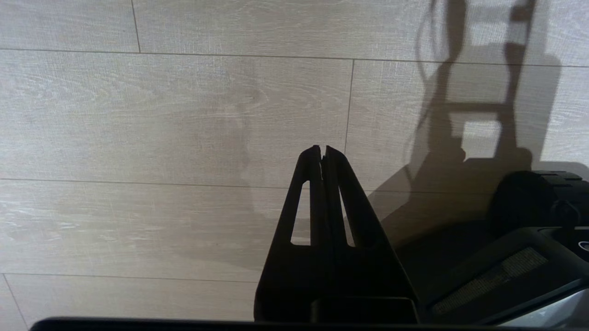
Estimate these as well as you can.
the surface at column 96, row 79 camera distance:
16.3 in
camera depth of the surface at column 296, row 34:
15.2 in
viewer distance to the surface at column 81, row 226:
20.2 in
